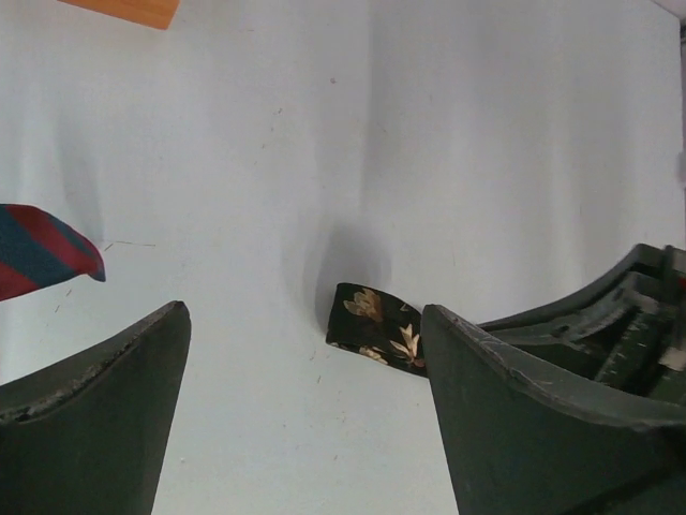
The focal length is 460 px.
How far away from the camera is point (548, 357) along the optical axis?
9.42 inches

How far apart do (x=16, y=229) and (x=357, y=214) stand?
0.821 ft

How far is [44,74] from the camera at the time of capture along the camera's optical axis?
258 millimetres

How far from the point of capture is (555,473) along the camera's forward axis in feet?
0.23

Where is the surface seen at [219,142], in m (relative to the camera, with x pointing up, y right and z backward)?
(0.080, -0.087, -0.316)

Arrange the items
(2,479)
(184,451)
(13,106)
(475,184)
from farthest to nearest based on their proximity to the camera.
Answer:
(475,184) > (184,451) > (13,106) > (2,479)

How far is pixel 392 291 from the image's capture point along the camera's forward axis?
391mm

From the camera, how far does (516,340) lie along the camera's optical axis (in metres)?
0.25

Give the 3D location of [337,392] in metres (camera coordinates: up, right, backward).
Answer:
(-0.104, -0.005, -0.357)

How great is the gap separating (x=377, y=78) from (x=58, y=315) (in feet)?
1.00

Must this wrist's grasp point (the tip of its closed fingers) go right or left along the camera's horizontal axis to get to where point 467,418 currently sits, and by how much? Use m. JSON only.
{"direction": "right", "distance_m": 0.043}

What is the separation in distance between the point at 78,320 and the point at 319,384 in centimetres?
17.4

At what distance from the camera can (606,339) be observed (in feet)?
0.71

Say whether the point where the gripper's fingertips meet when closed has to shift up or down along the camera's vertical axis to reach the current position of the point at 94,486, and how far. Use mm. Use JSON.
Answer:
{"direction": "down", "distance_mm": 24}

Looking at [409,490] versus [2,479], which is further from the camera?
[409,490]

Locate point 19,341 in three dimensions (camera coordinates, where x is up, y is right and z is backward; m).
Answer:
(-0.047, -0.182, -0.244)

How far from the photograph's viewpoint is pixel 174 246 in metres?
0.29

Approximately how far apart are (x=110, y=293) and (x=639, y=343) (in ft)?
0.91

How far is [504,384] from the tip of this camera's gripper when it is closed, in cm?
7.5

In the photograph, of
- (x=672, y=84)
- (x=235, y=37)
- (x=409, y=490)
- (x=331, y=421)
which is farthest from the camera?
(x=672, y=84)

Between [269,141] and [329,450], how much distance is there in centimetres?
23.7

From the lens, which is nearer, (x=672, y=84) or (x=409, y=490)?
(x=409, y=490)

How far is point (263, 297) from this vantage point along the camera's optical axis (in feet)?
1.07

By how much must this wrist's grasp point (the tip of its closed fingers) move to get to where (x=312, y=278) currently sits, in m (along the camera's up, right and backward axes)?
(0.002, -0.010, -0.202)

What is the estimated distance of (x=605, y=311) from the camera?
212 mm

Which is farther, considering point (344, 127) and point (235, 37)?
point (344, 127)

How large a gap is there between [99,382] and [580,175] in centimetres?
57.5
